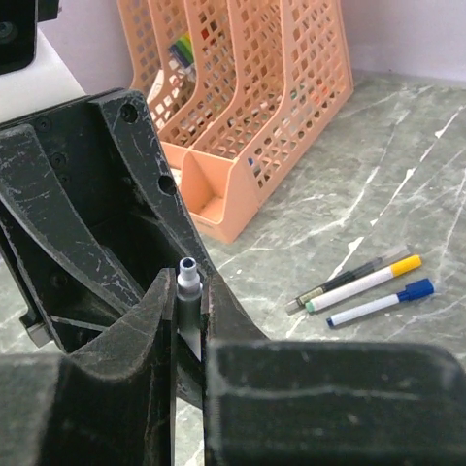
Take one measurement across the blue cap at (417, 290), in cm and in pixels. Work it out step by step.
True span ≈ 3.3 cm
Opposite edges: (397, 297), (432, 285)
Apparent span = √((432 − 397)² + (297 − 285)²) = 37 px
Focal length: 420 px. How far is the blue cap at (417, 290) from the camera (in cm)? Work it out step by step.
Distance from the camera = focal length × true span ÷ apparent span = 420 × 3.3 ÷ 37 = 37.5 cm
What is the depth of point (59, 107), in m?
0.166
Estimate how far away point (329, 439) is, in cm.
3.1
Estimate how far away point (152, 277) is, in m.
0.187
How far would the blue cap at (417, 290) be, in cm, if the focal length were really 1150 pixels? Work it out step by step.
Distance from the camera = focal length × true span ÷ apparent span = 1150 × 3.3 ÷ 37 = 102.6 cm
